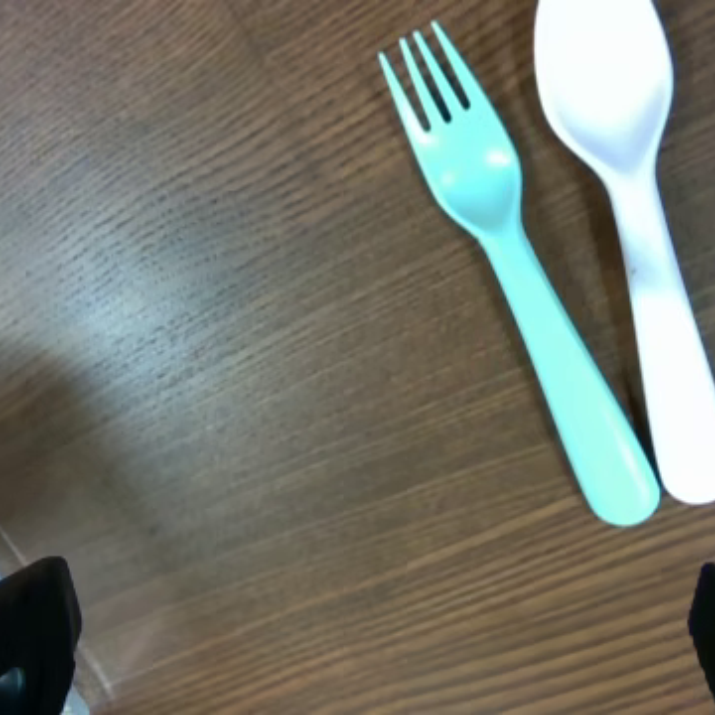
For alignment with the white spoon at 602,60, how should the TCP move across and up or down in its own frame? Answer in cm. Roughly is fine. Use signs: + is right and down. [5, -7]
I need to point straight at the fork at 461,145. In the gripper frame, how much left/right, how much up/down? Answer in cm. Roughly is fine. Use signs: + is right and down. [2, -5]
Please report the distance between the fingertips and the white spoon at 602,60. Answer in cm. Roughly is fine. 14
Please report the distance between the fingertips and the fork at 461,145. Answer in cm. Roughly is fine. 12
